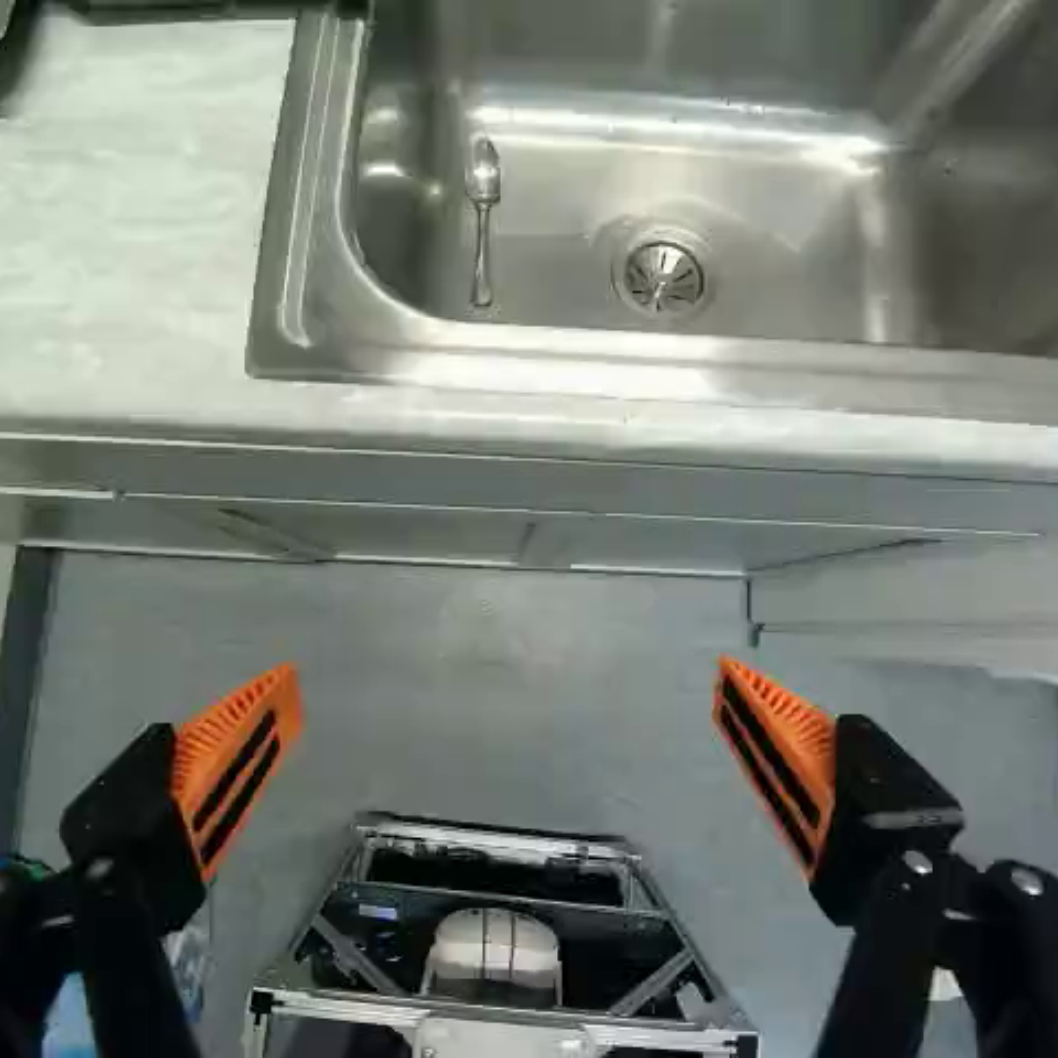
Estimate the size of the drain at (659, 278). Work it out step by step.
Real size ≈ 9.4 cm
Opposite edges: (616, 278), (704, 278)
Apparent size = 704 − 616 = 88 px
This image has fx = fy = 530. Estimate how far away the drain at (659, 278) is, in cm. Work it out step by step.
Distance from the camera = focal length × real size / apparent size = 530 × 9.4 / 88 = 56.6 cm
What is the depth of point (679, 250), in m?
0.561
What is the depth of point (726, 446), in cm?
31.6
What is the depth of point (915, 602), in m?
0.753
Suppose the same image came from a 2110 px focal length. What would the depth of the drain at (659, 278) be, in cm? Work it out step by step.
Distance from the camera = focal length × real size / apparent size = 2110 × 9.4 / 88 = 225.4 cm
